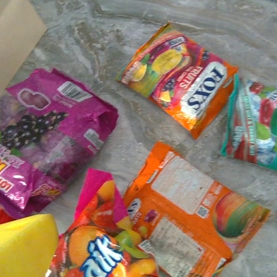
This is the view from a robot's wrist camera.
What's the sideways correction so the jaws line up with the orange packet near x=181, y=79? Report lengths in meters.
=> Roughly 0.016 m right.
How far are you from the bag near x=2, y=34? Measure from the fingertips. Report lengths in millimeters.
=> Close to 379 mm.
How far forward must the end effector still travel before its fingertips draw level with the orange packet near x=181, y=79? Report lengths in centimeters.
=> I'd say 26.9 cm.
